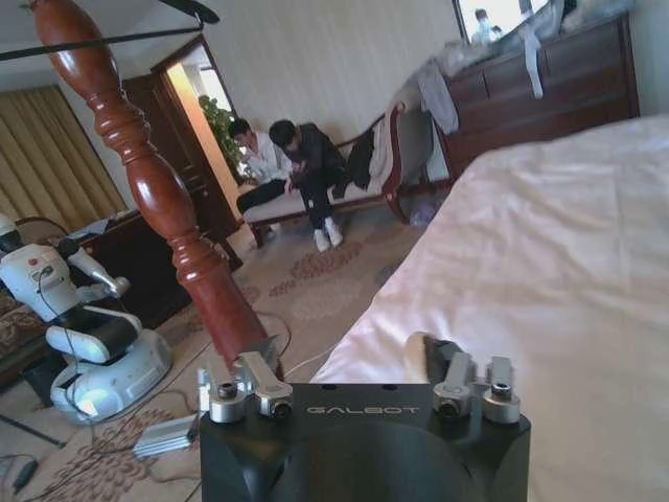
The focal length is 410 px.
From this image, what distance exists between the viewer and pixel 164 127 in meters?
4.64

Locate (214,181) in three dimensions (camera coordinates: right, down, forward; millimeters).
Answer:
(-1432, -900, 5049)

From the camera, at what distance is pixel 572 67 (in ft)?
7.76

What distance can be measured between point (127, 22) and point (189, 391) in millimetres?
3929

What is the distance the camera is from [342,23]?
335.1cm

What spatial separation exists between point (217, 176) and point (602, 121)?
4121mm

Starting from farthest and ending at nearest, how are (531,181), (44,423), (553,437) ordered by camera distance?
(44,423)
(531,181)
(553,437)

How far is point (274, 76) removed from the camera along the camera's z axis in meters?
3.89

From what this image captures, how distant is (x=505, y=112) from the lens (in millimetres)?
2633

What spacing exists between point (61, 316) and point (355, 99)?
9.107 ft

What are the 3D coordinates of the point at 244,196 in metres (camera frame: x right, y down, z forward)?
(-0.838, -0.562, 3.957)

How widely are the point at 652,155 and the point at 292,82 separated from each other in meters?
3.37

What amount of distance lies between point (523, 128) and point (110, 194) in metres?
4.27

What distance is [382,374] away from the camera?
23.01 inches

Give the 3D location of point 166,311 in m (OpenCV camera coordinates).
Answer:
(-1.220, 0.423, 3.034)

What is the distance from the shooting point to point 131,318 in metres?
2.12

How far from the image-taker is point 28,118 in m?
4.02

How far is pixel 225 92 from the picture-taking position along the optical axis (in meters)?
4.25

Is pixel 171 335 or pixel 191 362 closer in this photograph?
pixel 191 362

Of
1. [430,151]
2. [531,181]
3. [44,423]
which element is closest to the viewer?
[531,181]

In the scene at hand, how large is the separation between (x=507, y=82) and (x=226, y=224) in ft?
11.57

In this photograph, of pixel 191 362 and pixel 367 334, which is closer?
pixel 367 334

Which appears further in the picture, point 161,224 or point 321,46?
point 321,46
